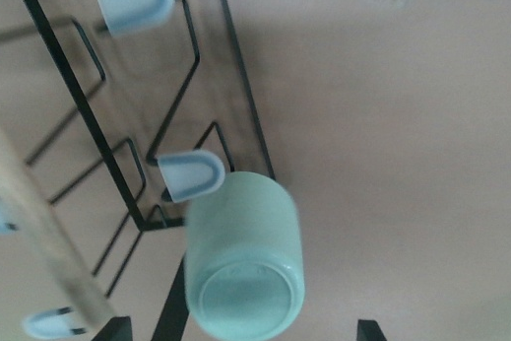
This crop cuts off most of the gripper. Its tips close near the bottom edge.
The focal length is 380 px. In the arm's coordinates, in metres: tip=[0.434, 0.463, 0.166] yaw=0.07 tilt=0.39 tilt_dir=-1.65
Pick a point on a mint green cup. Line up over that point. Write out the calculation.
Mint green cup: at (245, 290)
Spot straight below the gripper: (256, 263)
Error right in the image ≈ -0.006 m
Error up in the image ≈ -0.017 m
Image right, in the arm's axes = (cos(yaw), sin(yaw)) = (cos(0.07), sin(0.07)) = (0.998, 0.070)
Image up, in the arm's axes = (-sin(yaw), cos(yaw)) = (-0.070, 0.998)
Move = error right · image right + error up · image up = -0.006 · (0.998, 0.070) + (-0.017) · (-0.070, 0.998) = (-0.005, -0.017) m
Goal = tip + move = (0.434, 0.463) + (-0.005, -0.017) = (0.429, 0.446) m
Length of the move = √((-0.005)² + (-0.017)²) = 0.018 m
Lined up to begin with (within 0.02 m)? 0.018 < 0.02, so yes
